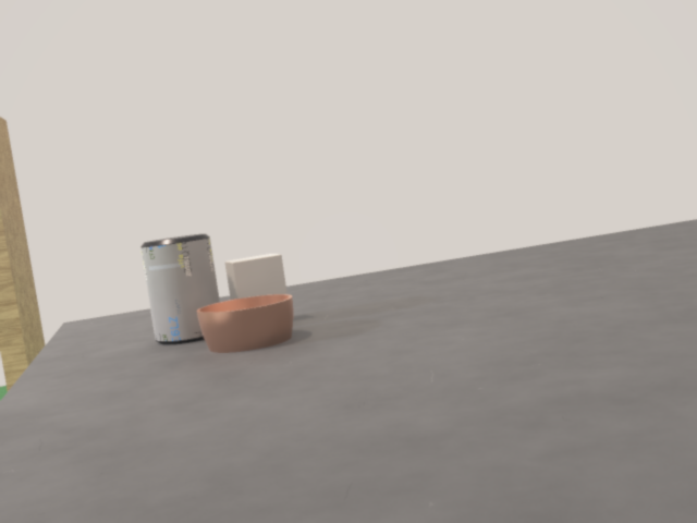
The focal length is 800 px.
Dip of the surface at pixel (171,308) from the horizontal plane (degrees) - 90 deg
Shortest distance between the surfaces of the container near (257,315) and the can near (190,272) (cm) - 2.8 cm
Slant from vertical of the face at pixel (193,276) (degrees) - 0 deg
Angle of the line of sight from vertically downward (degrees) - 85 deg
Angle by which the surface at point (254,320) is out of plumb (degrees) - 6 deg
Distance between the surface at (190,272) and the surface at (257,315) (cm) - 12.7 cm
